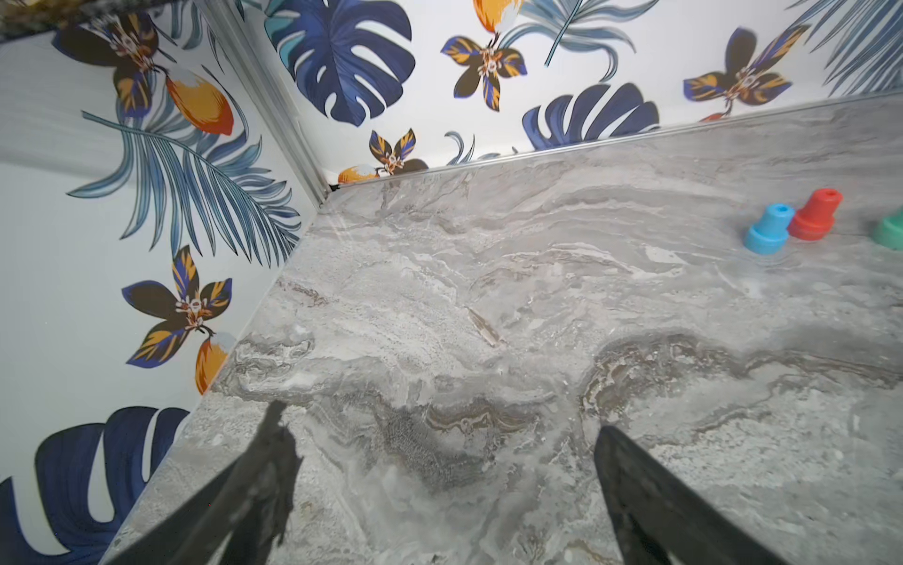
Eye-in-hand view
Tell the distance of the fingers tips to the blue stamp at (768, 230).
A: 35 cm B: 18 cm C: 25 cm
A

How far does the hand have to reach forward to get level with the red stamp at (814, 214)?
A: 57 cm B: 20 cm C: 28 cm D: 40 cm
B

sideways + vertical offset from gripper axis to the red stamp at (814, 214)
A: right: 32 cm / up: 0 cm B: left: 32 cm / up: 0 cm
A

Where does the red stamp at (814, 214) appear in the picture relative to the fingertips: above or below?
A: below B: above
B

